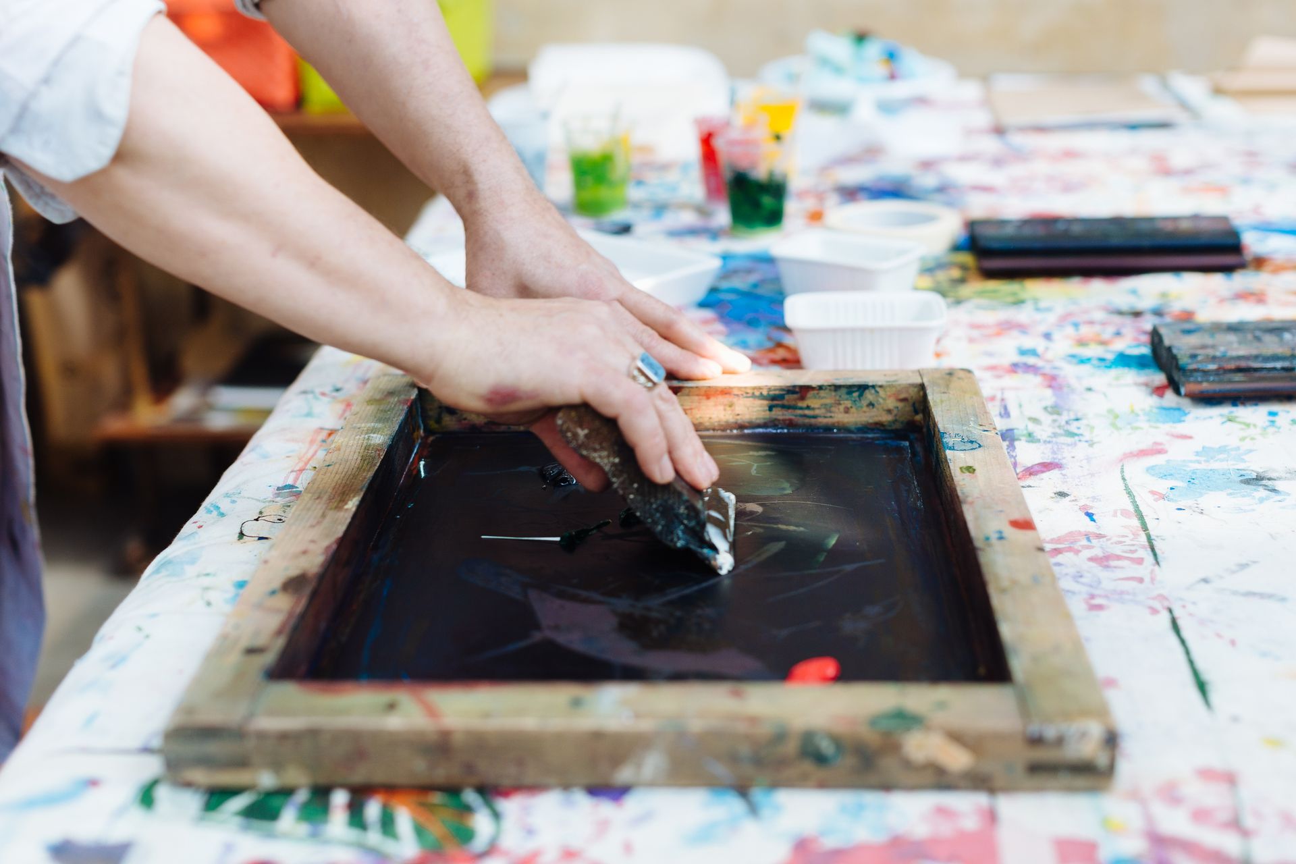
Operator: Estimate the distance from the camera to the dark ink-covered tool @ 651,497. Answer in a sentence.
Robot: The dark ink-covered tool @ 651,497 is at a depth of 88.8 cm.
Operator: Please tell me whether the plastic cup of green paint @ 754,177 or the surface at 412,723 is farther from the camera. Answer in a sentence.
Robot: Between the plastic cup of green paint @ 754,177 and the surface at 412,723, the more distant from the lens is the plastic cup of green paint @ 754,177.
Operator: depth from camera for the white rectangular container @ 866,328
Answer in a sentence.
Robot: The estimated depth of the white rectangular container @ 866,328 from the camera is 105.2 cm.
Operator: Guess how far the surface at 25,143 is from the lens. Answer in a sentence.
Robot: Along the camera's viewing axis, the surface at 25,143 is 79.0 cm out.
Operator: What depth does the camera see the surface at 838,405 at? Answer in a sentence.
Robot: The picture puts the surface at 838,405 at a depth of 100.1 cm.
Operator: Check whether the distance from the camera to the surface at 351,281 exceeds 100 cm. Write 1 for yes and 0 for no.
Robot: 0
